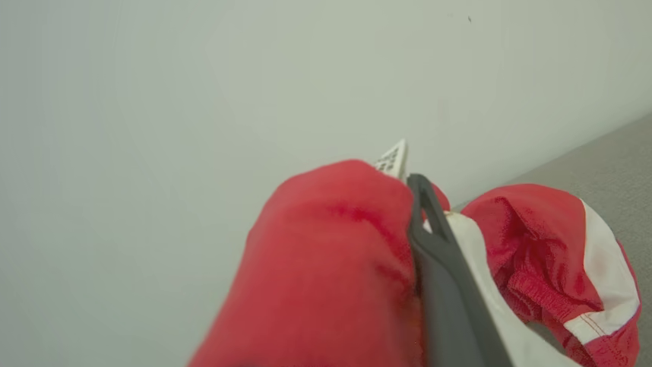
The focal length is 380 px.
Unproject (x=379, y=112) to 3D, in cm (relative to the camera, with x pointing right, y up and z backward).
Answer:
(8.0, 10.5, -54.2)

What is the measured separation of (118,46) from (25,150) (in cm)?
19.8

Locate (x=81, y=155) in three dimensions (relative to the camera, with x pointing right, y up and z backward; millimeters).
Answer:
(-329, 39, -544)

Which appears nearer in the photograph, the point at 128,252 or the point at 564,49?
the point at 564,49

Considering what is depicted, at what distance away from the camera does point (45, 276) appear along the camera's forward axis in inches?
24.46

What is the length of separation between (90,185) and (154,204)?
0.086 meters

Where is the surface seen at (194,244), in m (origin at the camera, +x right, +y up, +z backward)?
(-0.203, -0.094, -0.617)

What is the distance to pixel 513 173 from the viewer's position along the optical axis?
58.6 centimetres

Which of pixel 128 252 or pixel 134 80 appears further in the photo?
pixel 128 252

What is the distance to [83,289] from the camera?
2.087ft

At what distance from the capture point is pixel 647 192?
1.250ft

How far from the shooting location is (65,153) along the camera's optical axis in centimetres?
54.1

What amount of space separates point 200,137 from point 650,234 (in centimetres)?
55.6

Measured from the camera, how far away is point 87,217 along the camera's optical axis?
585mm

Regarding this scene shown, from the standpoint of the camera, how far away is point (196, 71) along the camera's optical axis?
1.664ft

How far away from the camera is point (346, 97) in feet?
1.746

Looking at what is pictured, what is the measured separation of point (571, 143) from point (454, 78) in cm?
23.3

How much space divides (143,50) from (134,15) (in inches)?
1.65

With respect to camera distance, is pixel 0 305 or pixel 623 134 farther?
pixel 0 305

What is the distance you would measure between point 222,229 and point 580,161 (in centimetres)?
54.8

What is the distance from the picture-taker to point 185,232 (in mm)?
606
